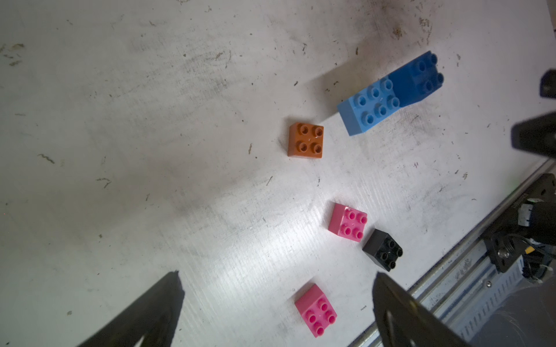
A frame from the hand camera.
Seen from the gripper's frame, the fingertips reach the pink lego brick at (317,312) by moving 4.3 cm right, 12.4 cm down and 5.6 cm forward.
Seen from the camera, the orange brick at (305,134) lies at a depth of 19.1 cm.
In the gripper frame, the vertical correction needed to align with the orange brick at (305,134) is 3.4 cm up.
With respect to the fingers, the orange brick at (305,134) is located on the right.
